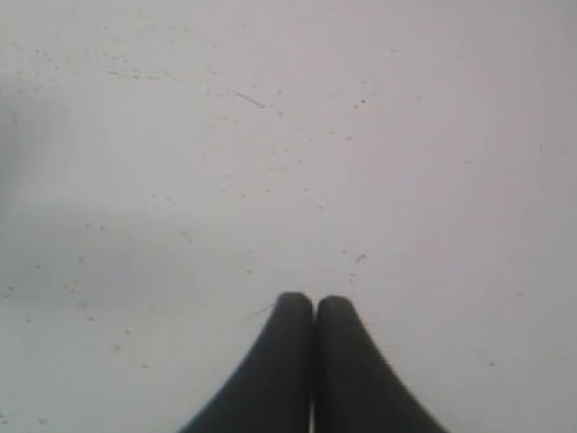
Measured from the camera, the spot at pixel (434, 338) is 323 mm away.
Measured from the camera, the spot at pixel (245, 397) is 82 mm away.
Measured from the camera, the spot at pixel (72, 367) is 319 mm away.
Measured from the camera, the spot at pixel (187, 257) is 369 mm away.
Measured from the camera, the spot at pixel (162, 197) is 408 mm away.
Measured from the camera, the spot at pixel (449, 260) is 363 mm away.
